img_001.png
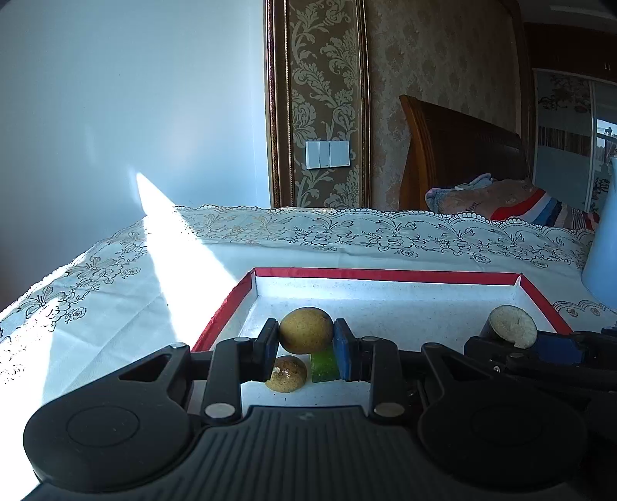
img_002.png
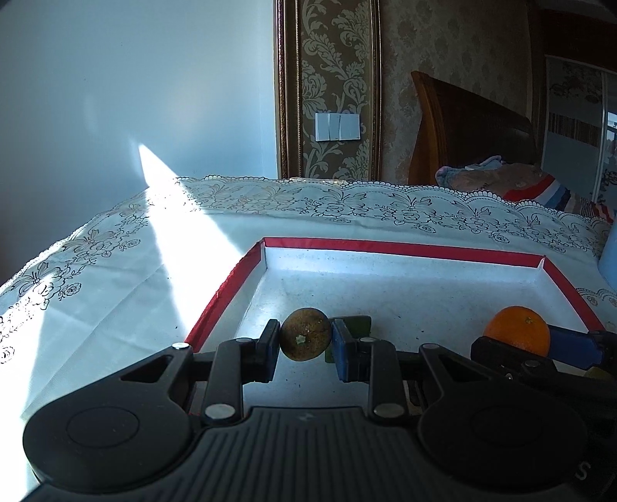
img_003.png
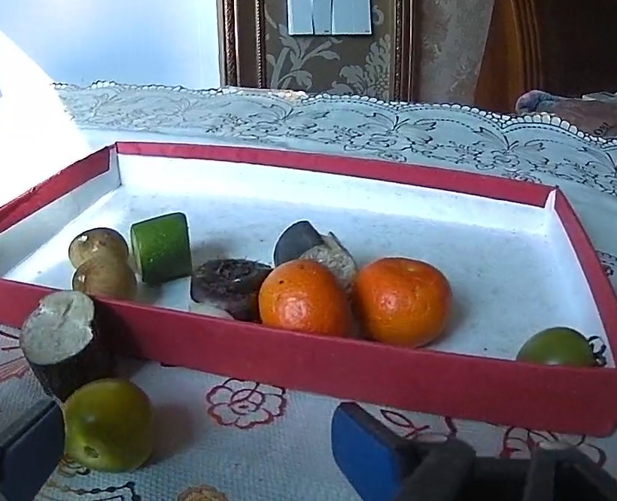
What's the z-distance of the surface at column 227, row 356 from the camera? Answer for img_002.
0.090 meters

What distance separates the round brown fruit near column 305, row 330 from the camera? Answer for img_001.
0.140 meters

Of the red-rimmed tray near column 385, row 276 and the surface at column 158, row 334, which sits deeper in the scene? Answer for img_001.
The red-rimmed tray near column 385, row 276

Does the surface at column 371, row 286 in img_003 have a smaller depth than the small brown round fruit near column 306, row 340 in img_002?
No

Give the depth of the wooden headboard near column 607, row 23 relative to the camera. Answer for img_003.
1.282 meters

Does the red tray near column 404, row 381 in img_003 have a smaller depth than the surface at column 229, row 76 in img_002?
Yes

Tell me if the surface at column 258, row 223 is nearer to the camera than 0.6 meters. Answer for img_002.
Yes

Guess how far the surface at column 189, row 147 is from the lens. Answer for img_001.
0.736 meters

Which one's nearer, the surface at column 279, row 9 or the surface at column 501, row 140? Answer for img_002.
The surface at column 279, row 9

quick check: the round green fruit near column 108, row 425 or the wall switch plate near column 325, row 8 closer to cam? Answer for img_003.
The round green fruit

